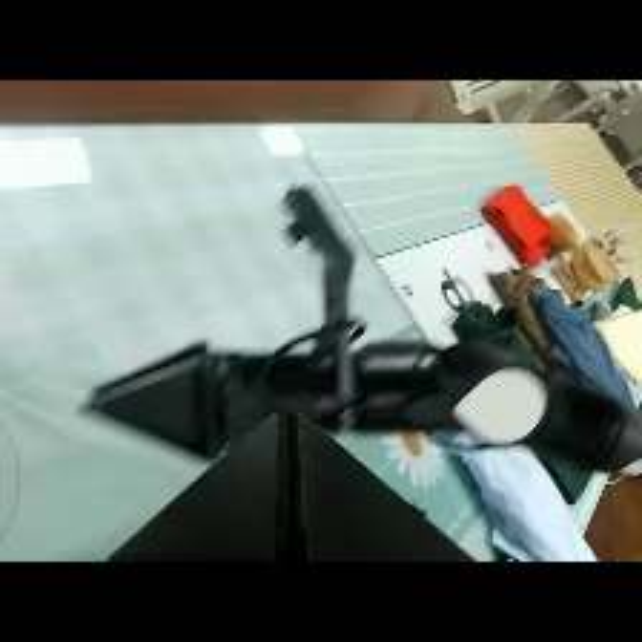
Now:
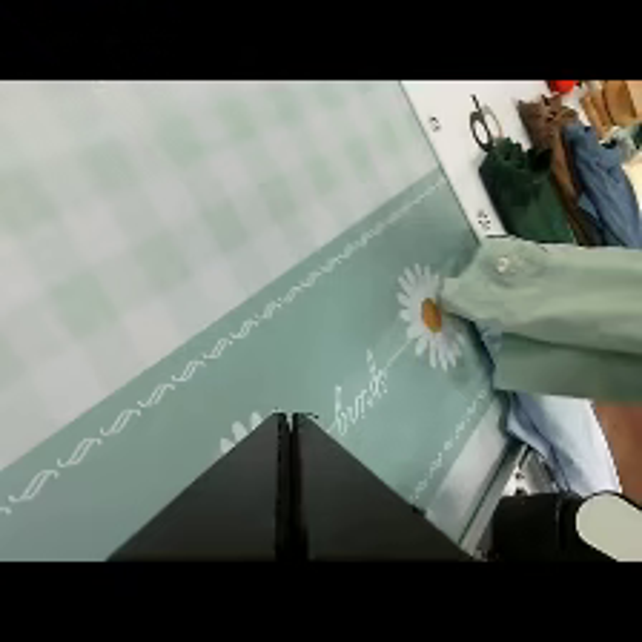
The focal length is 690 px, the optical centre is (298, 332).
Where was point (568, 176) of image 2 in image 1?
[540, 331]
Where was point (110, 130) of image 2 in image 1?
[138, 295]
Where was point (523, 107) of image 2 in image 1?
[493, 277]
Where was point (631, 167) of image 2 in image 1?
[604, 324]
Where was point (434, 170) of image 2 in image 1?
[409, 325]
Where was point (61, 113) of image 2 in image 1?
[103, 283]
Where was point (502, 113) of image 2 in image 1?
[474, 282]
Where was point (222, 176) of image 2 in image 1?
[224, 327]
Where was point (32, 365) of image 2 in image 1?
[75, 457]
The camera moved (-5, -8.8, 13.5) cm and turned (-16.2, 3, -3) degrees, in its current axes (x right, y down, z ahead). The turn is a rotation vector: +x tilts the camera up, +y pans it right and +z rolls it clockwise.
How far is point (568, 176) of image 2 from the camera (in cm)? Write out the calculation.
Same point in image 1: (540, 331)
Lens distortion: small
Corrected for the turn = (540, 331) rotated by (16.2, -3, 3) degrees = (513, 145)
Parallax in x = 513 - 568 = -55 px
Pixels from centre = 513 - 298 = 215 px
Depth = (focal length × move right - pixels from centre × move ahead) / parallax = (690 × (-5) - 215 × 13.5) / (-55) = (-3450 - 2902.5) / (-55) = -6352.5 / (-55) = 115.5 cm
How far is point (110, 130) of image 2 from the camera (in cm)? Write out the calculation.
Same point in image 1: (138, 295)
Lens distortion: small
Corrected for the turn = (138, 295) rotated by (16.2, -3, 3) degrees = (96, 79)
Parallax in y = 79 - 130 = -51 px
Pixels from centre = 79 - 332 = -253 px
Depth = (focal length × move down - pixels from centre × move ahead) / parallax = (690 × (-8.8) - (-253) × 13.5) / (-51) = (-6072 - (-3415.5)) / (-51) = -2656.5 / (-51) = 52.1 cm
